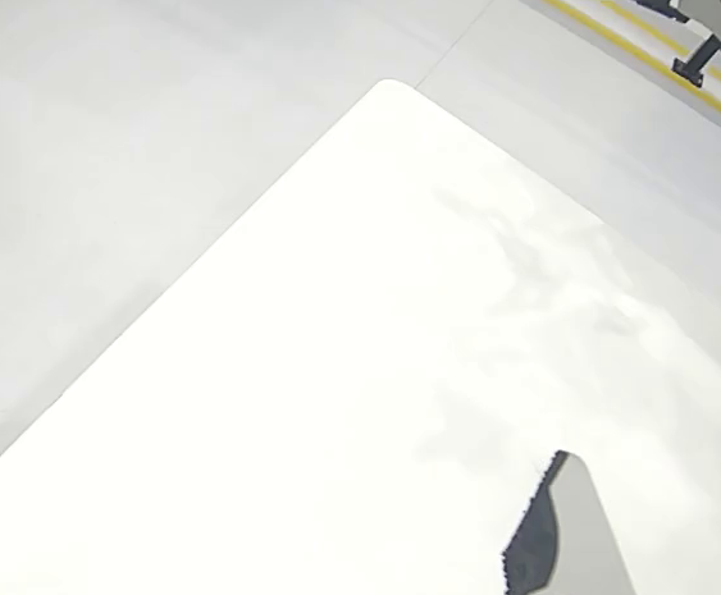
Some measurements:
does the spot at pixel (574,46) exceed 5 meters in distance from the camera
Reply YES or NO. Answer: NO
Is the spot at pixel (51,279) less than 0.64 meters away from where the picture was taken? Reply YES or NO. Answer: NO
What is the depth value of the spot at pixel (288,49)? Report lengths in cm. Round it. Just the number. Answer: 193
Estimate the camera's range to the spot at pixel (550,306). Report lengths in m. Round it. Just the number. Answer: 0.59
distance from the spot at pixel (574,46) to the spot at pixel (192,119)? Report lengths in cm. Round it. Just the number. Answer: 176
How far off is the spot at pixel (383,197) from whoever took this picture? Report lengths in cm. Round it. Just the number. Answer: 58
